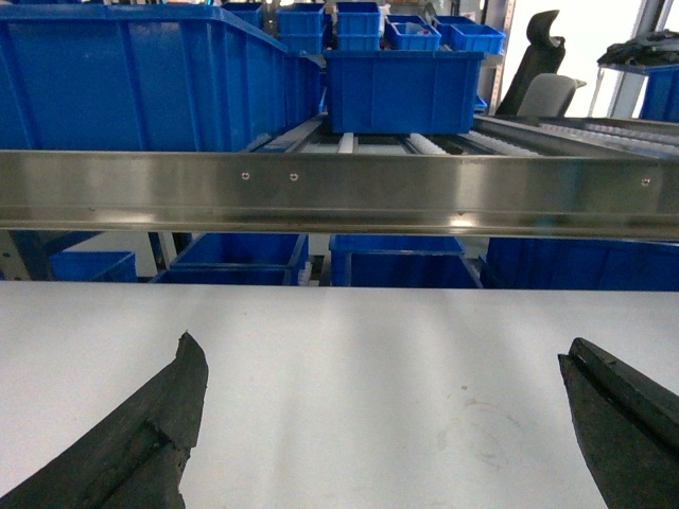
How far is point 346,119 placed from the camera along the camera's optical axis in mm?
951

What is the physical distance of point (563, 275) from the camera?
2.829 ft

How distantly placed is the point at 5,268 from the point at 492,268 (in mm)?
1034

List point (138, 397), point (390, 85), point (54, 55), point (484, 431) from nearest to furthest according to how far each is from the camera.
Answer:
1. point (138, 397)
2. point (484, 431)
3. point (54, 55)
4. point (390, 85)

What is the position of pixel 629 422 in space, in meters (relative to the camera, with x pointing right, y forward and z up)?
(0.053, 0.081, -0.030)

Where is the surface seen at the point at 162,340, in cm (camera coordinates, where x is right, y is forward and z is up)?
(-21.8, 49.9, -8.8)

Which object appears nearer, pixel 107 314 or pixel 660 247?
pixel 107 314

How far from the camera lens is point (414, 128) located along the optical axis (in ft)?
3.15

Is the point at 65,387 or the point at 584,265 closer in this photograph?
the point at 65,387

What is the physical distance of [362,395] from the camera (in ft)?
1.41

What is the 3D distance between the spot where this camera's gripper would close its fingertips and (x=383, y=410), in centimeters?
33.4

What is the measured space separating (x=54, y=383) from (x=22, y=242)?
426 millimetres

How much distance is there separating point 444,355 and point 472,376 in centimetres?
4.1

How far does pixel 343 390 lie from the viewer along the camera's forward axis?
43.4 centimetres

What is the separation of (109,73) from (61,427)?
1.244ft

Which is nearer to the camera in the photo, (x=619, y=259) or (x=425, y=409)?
(x=425, y=409)

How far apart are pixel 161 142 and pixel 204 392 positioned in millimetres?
493

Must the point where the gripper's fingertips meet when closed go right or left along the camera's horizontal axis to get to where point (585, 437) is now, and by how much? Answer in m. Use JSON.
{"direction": "right", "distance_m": 0.047}

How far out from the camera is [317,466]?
0.36 metres

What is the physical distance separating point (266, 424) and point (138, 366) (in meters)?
0.17

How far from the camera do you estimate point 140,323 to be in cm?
52.5

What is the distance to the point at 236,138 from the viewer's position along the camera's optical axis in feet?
1.85

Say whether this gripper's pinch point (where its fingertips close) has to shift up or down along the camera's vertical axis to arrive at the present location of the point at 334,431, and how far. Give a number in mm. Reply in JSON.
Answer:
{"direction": "down", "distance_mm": 129}

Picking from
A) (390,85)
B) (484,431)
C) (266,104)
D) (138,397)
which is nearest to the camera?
(138,397)

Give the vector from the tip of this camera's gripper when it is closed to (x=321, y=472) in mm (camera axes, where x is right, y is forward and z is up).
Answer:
(-31, 255, -150)

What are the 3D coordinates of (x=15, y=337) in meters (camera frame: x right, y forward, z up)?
(-0.395, 0.505, -0.086)

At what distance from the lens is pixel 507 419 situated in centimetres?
40.3
